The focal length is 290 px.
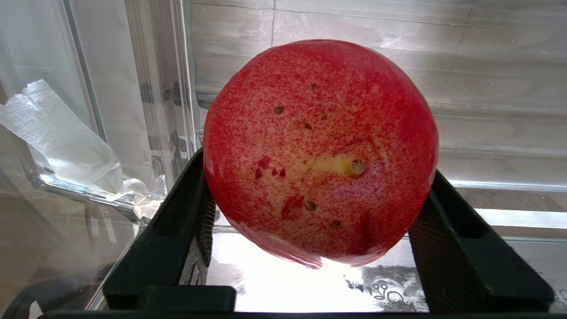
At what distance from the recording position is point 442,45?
910 mm

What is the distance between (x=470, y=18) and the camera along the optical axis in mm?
870

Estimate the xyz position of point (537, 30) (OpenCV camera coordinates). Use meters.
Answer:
(0.781, -0.399, 0.885)

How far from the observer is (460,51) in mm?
918

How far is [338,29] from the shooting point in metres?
0.892

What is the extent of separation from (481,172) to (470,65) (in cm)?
41.9

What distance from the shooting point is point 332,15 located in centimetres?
87.3

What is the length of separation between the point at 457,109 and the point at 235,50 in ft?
2.608

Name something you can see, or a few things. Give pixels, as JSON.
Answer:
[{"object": "white tape scrap", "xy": [62, 137]}, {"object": "red fruit", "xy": [318, 146]}]

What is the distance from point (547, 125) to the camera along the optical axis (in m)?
1.042

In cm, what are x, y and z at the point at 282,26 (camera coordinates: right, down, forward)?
(-0.8, -41.4, 89.0)

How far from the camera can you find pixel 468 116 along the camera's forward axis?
3.371 feet

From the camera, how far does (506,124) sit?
3.418 ft

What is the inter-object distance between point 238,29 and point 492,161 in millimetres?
1082

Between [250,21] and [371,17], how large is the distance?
1.220 feet
